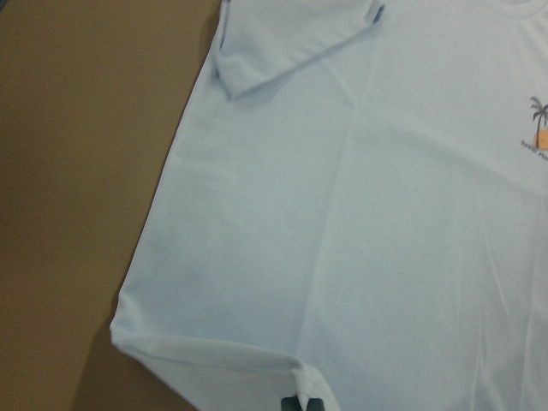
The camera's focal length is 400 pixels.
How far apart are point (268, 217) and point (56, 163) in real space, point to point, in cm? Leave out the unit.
15.4
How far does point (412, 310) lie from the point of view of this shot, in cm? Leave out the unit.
34.3
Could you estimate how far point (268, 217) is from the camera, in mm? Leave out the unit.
313
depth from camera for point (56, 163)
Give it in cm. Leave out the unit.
27.2
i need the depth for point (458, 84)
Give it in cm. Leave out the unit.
40.2
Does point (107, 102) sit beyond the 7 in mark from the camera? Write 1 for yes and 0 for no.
1
